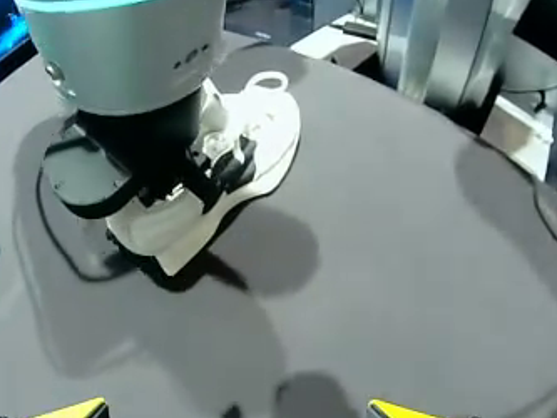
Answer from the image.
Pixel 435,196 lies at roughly 427 millimetres from the camera.
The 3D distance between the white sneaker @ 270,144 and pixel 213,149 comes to 90 millimetres.
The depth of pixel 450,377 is 299 millimetres.
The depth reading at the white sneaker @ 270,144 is 414 millimetres.
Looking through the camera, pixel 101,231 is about 412 millimetres away.
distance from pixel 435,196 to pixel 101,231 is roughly 430 millimetres
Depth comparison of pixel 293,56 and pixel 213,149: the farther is pixel 293,56.
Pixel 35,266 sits 385 millimetres from the camera.
